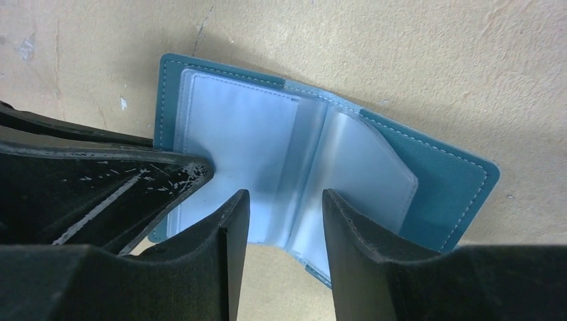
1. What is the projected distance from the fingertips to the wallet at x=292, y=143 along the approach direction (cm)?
2.0 cm
